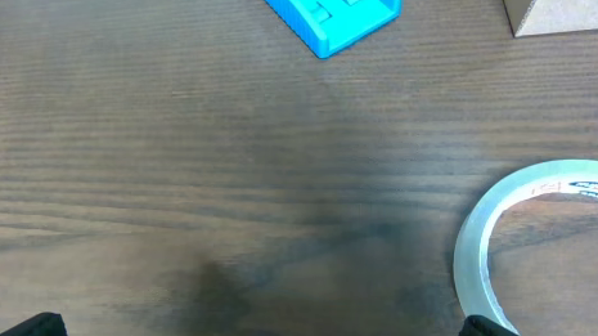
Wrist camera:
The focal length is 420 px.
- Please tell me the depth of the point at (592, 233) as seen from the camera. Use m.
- 0.176 m.
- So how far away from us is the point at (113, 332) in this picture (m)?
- 0.168 m.
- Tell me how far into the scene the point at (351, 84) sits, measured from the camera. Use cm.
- 21.9 cm.
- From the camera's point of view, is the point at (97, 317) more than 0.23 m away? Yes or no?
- No.
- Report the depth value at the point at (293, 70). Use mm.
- 227 mm.
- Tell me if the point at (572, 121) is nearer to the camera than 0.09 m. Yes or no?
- No.
